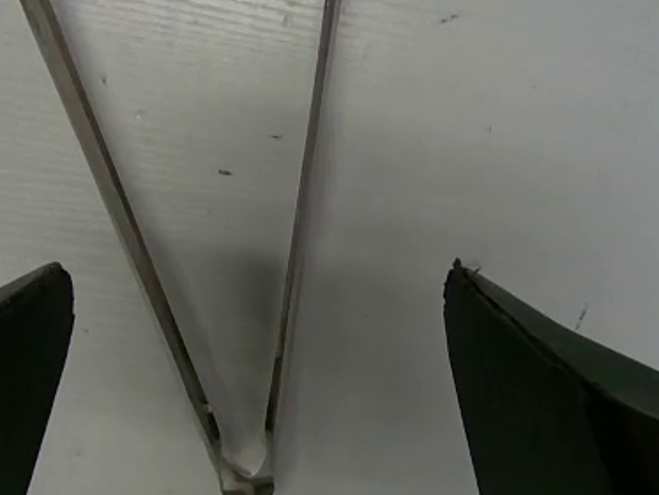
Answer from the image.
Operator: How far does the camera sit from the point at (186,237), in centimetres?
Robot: Its depth is about 24.6 centimetres.
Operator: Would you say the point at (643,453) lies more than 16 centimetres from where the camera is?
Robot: no
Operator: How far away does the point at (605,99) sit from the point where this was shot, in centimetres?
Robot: It's roughly 24.6 centimetres from the lens.
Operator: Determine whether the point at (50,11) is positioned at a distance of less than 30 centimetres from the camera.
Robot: yes
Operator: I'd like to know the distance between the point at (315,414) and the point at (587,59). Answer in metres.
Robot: roughly 0.163 metres
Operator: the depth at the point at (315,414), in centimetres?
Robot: 26.8 centimetres from the camera.
